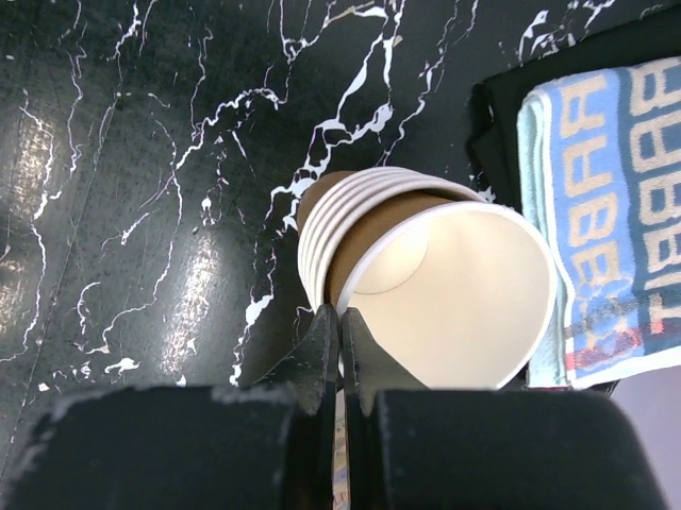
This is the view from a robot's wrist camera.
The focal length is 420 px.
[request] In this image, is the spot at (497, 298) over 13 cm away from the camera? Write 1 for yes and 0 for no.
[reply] 1
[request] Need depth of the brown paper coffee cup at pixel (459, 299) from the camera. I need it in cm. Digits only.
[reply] 19.7
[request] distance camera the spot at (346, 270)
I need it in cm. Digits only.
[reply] 13.8
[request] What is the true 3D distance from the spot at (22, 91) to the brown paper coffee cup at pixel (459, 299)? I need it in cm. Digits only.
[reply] 26.4
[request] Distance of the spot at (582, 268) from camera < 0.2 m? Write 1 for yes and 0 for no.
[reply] 0
